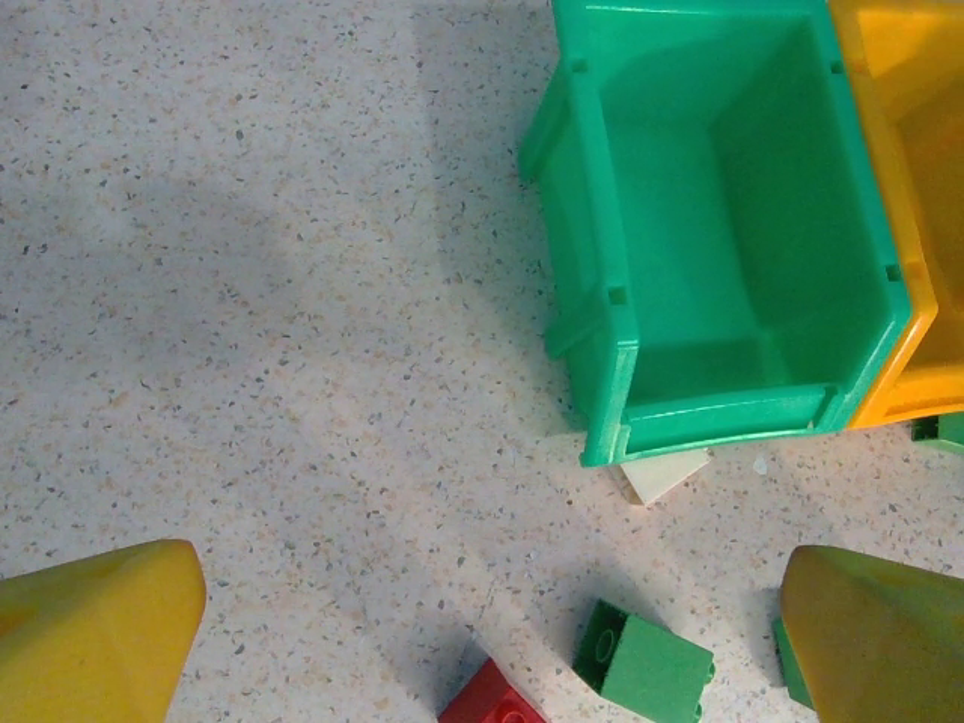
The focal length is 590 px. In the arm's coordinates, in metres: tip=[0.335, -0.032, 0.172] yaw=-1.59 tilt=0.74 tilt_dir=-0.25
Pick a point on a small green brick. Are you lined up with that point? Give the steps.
Small green brick: pixel (640, 666)
Spot straight below the gripper: (416, 534)
Gap right in the picture ~ 0.084 m
Gap up in the picture ~ -0.047 m
Picture right, in the arm's axes = (cos(yaw), sin(yaw)) = (cos(-1.59), sin(-1.59)) = (-0.019, -1.000)
Picture up, in the arm's axes = (-sin(yaw), cos(yaw)) = (1.000, -0.019)
Move = gap right * picture right + gap up * picture up = 0.084 * (-0.019, -1.000) + (-0.047) * (1.000, -0.019) = (-0.049, -0.083) m
New position = tip + move = (0.335, -0.032) + (-0.049, -0.083) = (0.286, -0.115) m
Distance to move = sqrt((-0.049)**2 + (-0.083)**2) = 0.096 m
Lined up (within 0.02 m)? 0.096 >= 0.02, so no
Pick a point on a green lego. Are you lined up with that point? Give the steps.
Green lego: pixel (942, 433)
Spot straight below the gripper: (416, 534)
Gap right in the picture ~ 0.255 m
Gap up in the picture ~ 0.046 m
Picture right, in the arm's axes = (cos(yaw), sin(yaw)) = (cos(-1.59), sin(-1.59)) = (-0.019, -1.000)
Picture up, in the arm's axes = (-sin(yaw), cos(yaw)) = (1.000, -0.019)
Move = gap right * picture right + gap up * picture up = 0.255 * (-0.019, -1.000) + 0.046 * (1.000, -0.019) = (0.041, -0.256) m
New position = tip + move = (0.335, -0.032) + (0.041, -0.256) = (0.376, -0.288) m
Distance to move = sqrt(0.041**2 + (-0.256)**2) = 0.259 m
Lined up (within 0.02 m)? 0.259 >= 0.02, so no
